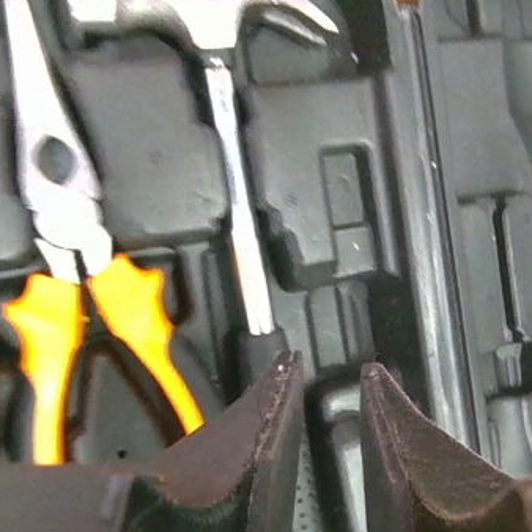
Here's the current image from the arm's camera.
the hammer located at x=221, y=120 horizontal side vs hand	left
